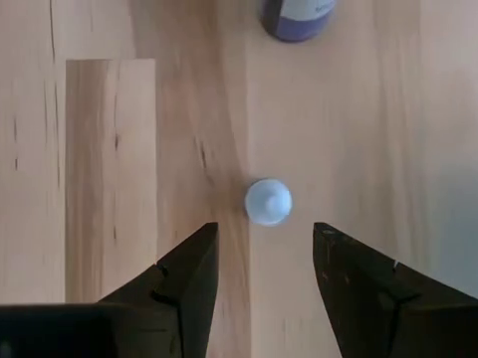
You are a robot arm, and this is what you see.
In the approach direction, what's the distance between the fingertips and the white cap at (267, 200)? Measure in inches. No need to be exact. 1 in
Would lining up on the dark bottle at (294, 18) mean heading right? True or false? True
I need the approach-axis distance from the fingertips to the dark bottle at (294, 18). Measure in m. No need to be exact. 0.06 m
